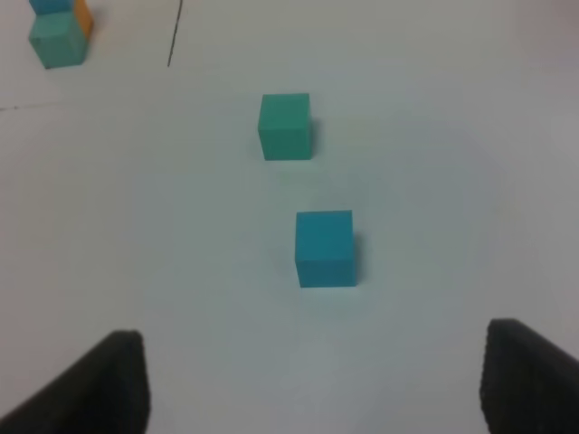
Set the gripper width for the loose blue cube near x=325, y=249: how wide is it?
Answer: About 3.9 cm
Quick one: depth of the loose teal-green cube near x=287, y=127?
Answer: About 42.3 cm
